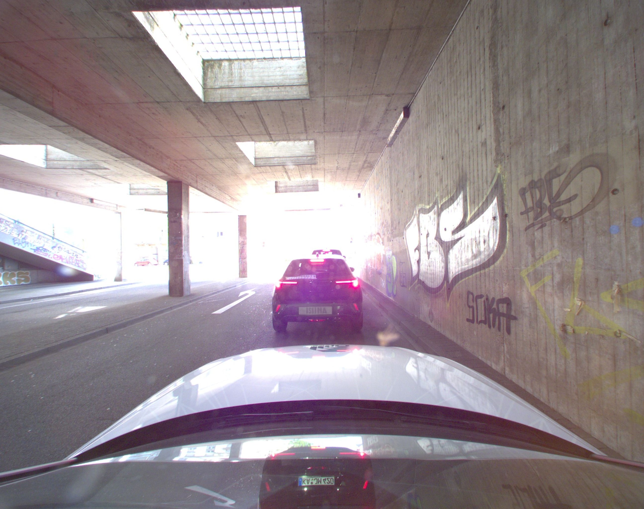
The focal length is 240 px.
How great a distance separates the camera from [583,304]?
1.93 meters

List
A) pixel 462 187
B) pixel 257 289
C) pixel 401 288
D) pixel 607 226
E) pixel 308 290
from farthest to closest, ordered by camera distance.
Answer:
pixel 257 289 > pixel 401 288 > pixel 308 290 > pixel 462 187 > pixel 607 226

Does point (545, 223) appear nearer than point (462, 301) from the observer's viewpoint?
Yes

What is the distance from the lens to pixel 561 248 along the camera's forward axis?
2.09 meters

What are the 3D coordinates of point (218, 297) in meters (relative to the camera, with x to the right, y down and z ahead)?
(-3.92, 1.60, 8.73)

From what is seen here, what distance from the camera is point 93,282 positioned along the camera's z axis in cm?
1496

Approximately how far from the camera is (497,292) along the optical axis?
2.87 meters

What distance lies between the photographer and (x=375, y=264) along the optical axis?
9998mm

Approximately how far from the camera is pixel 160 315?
20.4 feet

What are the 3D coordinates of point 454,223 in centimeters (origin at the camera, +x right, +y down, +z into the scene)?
(202, -47, 381)

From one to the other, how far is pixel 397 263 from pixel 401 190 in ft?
6.48

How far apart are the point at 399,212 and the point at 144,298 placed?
922 cm

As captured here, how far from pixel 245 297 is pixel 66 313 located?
477 cm

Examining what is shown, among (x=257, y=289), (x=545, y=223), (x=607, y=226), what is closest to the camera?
(x=607, y=226)

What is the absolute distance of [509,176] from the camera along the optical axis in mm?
2660

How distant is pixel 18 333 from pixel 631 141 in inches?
342

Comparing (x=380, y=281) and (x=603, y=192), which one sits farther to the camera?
(x=380, y=281)

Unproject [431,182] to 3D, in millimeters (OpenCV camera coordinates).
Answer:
(2009, -1330, 4627)

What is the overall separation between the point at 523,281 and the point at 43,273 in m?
22.4

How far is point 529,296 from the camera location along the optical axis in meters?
2.44

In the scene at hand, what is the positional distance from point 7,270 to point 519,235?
21.6m

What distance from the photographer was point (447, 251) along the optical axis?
403 cm

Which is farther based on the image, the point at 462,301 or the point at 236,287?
the point at 236,287
